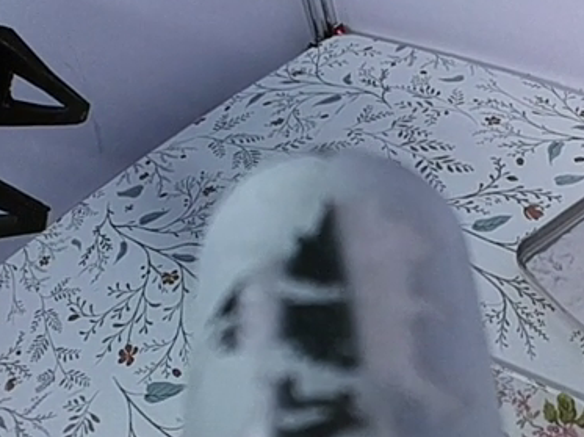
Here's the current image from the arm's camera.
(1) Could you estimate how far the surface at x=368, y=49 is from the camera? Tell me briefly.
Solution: The camera is 0.635 metres from the surface at x=368, y=49.
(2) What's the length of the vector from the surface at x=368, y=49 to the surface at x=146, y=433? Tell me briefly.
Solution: I get 0.505 metres.
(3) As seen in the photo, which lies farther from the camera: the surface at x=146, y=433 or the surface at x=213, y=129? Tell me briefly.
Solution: I'd go with the surface at x=213, y=129.
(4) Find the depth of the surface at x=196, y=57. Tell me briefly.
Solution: About 0.653 metres from the camera.
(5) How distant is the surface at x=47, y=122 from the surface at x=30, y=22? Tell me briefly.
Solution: Somewhere around 0.271 metres.
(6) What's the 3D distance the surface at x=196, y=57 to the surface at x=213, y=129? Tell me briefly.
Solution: roughly 0.130 metres
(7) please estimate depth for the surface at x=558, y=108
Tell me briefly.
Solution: It's roughly 0.452 metres from the lens.
